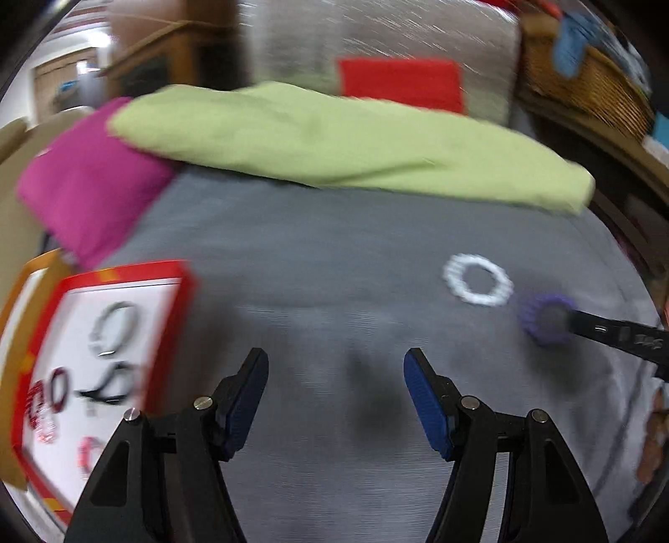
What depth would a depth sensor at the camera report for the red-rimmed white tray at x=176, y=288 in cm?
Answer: The estimated depth of the red-rimmed white tray at x=176, y=288 from the camera is 17.2 cm.
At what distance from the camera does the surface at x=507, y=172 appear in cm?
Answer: In this image, the depth of the surface at x=507, y=172 is roughly 30.8 cm.
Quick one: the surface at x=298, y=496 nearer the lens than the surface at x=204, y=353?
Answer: yes
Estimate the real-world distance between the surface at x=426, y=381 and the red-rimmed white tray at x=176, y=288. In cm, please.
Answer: A string stretched from the surface at x=426, y=381 to the red-rimmed white tray at x=176, y=288 would measure 18.2 cm.
